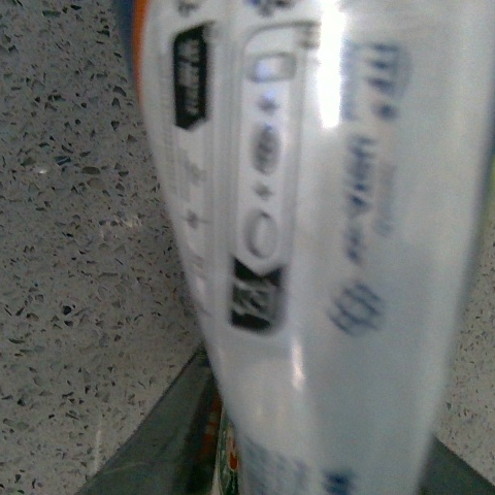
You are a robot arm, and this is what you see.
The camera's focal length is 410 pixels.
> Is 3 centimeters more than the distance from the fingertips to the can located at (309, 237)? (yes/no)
No.
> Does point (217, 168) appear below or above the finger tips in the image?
Above.
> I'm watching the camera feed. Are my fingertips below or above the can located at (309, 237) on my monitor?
Below.
